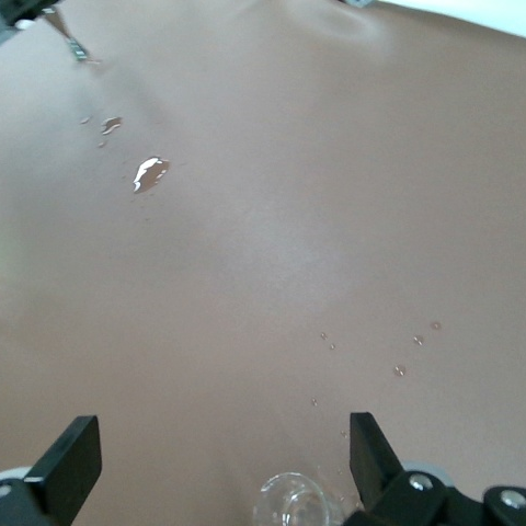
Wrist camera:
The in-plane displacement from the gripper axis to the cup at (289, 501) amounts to 1.5 inches to the right and 5.5 inches down.
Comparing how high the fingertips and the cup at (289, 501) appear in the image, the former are higher.
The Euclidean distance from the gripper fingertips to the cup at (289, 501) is 8.0 inches.
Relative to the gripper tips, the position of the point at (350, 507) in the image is lower.
